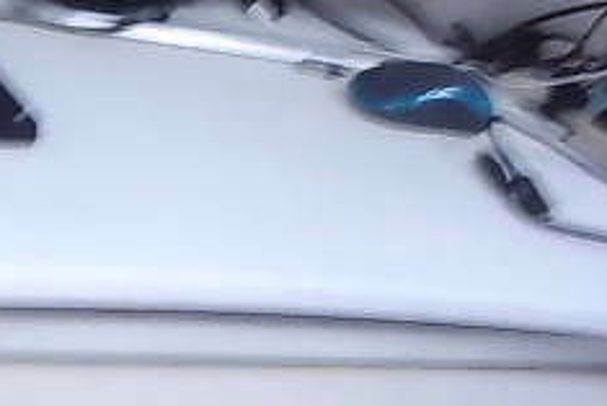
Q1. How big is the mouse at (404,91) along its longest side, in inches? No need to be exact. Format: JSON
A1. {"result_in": 4}

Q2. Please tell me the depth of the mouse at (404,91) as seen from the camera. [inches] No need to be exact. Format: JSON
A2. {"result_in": 29}

